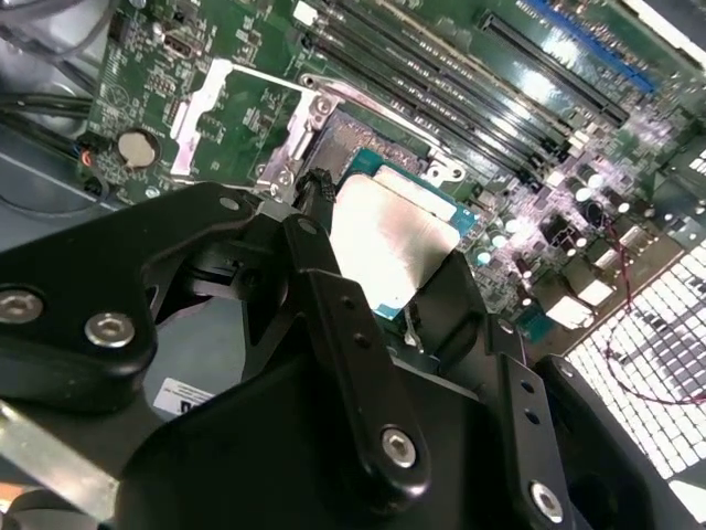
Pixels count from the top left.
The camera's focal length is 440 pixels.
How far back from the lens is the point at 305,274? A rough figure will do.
Approximately 9 cm.

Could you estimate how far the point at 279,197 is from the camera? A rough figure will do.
Estimated at 25 cm.

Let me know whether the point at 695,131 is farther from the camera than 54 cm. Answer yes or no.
no

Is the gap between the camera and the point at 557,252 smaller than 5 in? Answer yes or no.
no

